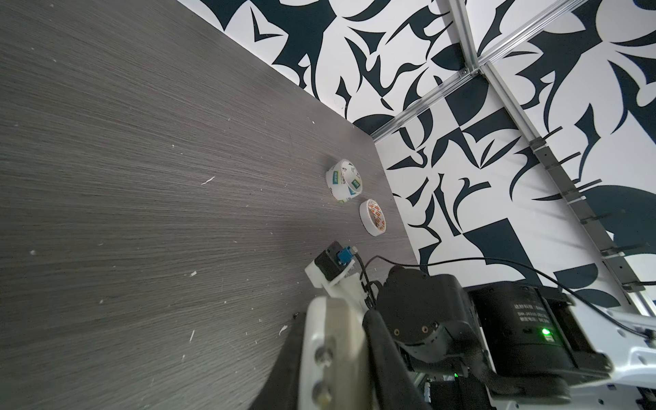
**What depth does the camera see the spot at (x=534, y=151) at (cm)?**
66.2 cm.

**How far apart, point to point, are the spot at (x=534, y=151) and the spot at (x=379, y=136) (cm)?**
51.4 cm.

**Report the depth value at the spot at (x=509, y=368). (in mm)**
188 mm.

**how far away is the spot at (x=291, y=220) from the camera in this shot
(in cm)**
40.3 cm.

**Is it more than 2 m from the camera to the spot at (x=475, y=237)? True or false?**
False.

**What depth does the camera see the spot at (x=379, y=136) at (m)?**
0.978 m.

